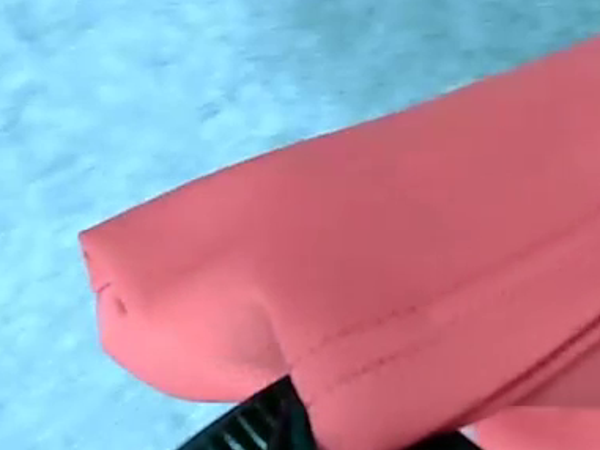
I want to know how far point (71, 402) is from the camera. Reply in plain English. Point (71, 402) has a depth from the camera of 30.3 centimeters.
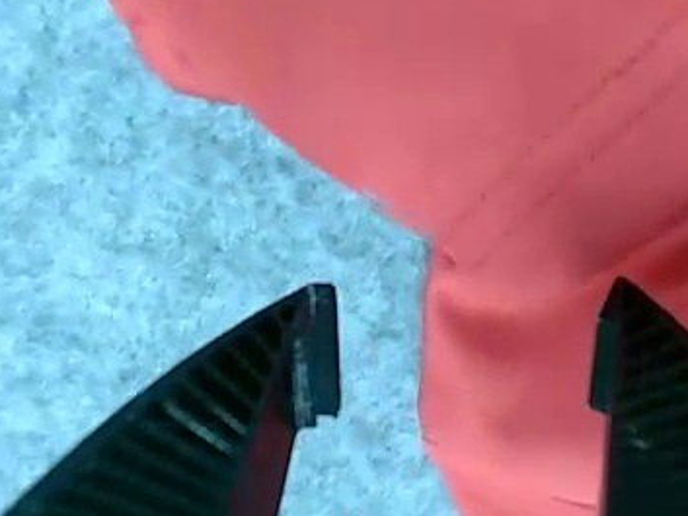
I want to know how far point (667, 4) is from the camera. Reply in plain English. Point (667, 4) has a depth from the camera of 13.7 centimeters.
